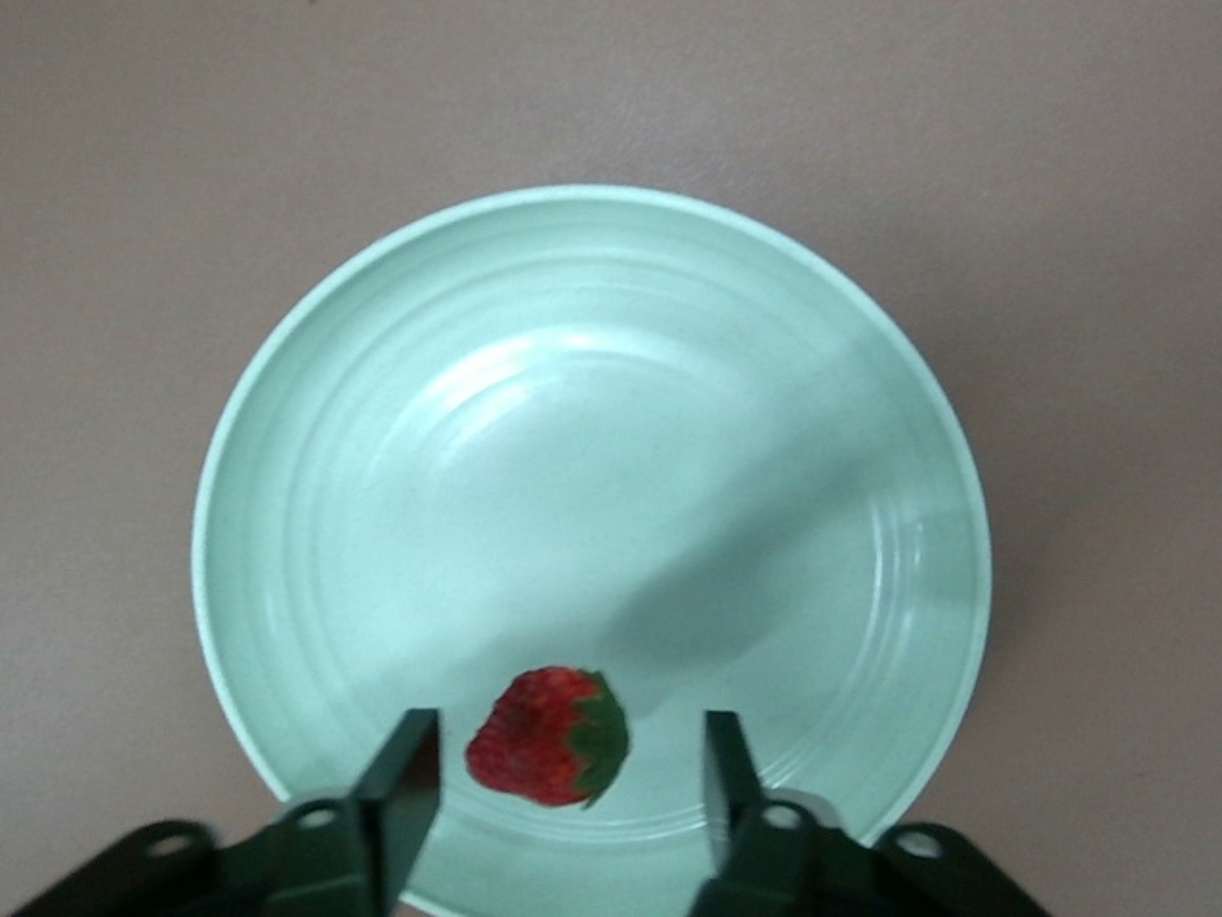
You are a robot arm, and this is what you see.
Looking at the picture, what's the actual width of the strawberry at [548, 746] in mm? 31
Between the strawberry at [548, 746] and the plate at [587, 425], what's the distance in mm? 82
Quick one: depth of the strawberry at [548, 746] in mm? 154
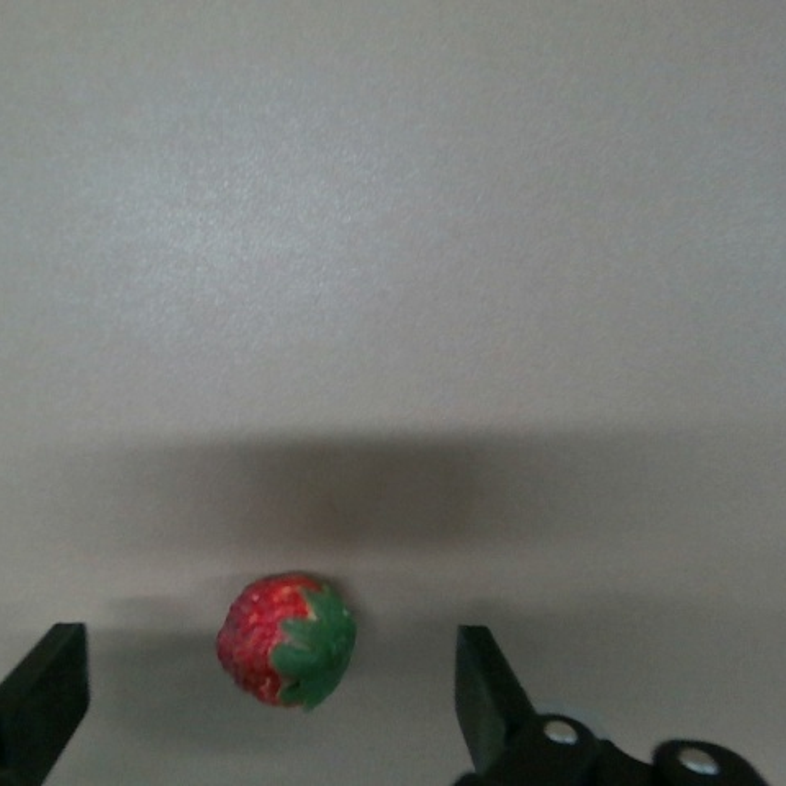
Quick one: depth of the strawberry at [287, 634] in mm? 152
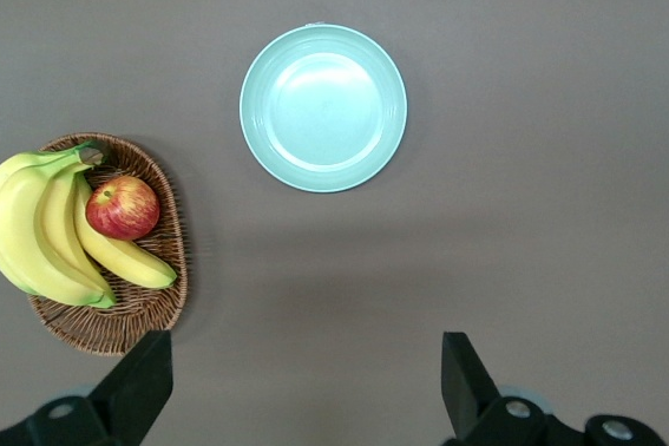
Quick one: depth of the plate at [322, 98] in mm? 559
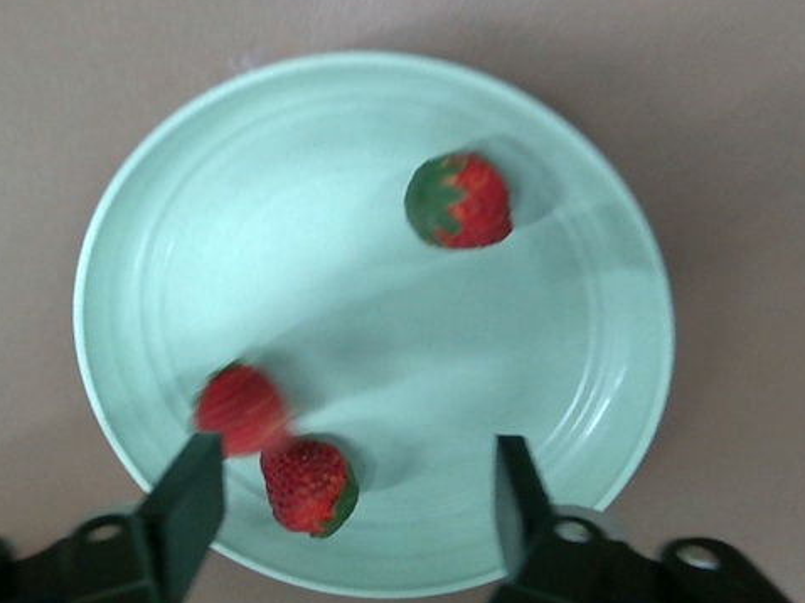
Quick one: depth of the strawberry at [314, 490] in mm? 229
